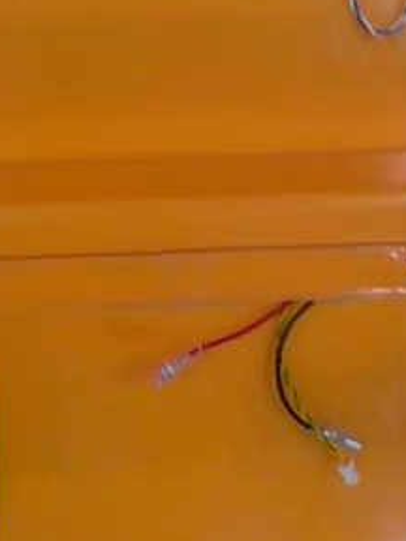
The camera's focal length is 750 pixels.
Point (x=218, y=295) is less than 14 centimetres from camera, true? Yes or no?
no

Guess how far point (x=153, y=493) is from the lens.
29.6 centimetres

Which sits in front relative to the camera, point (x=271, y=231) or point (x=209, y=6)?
point (x=271, y=231)

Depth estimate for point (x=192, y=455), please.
29.5 centimetres

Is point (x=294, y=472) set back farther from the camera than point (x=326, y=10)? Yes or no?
yes

